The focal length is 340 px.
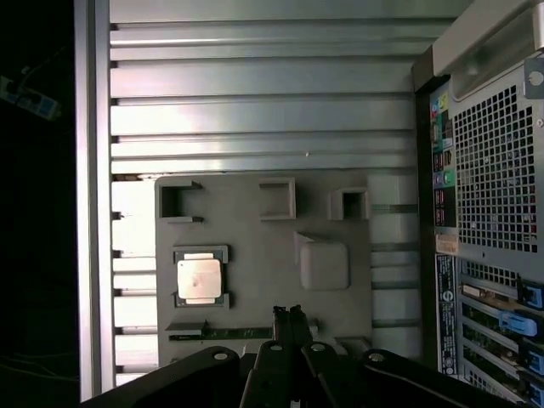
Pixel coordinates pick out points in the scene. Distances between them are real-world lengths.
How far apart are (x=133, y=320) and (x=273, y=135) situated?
0.787 feet

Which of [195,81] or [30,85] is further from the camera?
[30,85]

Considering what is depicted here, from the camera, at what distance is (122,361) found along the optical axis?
1.138 feet

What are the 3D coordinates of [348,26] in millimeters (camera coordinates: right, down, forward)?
(82, -193, 350)

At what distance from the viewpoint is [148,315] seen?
347 mm

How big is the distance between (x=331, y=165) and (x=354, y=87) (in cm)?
8.4

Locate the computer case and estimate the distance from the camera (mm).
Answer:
[497, 171], 240 mm

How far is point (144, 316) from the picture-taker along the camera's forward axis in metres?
0.347

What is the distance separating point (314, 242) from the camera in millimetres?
208

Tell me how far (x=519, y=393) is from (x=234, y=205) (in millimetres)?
269

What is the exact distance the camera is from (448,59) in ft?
0.894

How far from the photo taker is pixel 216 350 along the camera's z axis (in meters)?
0.114

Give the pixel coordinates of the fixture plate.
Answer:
(254, 229)

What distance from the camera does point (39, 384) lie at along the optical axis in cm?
117.8

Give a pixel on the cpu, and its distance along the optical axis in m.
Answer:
(199,278), 0.326 m

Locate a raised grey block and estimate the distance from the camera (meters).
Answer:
[324, 263], 0.202 meters

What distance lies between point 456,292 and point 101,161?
0.385 meters

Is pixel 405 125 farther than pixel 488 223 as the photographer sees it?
Yes

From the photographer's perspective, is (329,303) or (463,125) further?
(329,303)

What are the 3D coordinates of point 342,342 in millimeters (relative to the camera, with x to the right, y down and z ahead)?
(73, 132, 335)

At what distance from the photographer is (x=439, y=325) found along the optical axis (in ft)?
1.089
